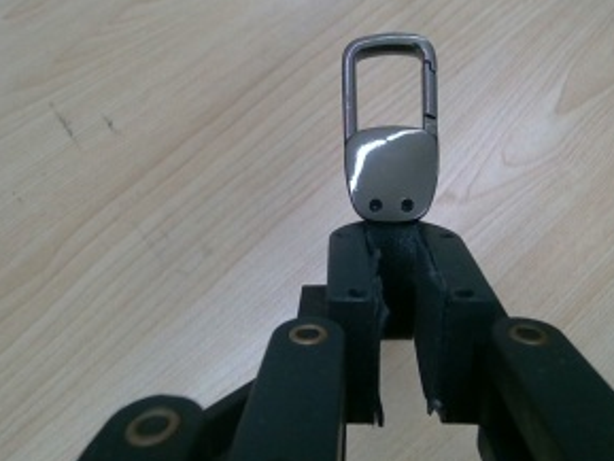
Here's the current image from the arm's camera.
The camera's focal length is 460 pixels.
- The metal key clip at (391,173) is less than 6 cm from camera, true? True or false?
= false
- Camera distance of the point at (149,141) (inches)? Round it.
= 10
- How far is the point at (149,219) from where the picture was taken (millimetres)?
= 250
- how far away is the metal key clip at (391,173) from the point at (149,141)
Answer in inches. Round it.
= 8
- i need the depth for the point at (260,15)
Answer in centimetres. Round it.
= 29
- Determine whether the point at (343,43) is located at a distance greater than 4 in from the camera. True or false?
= true
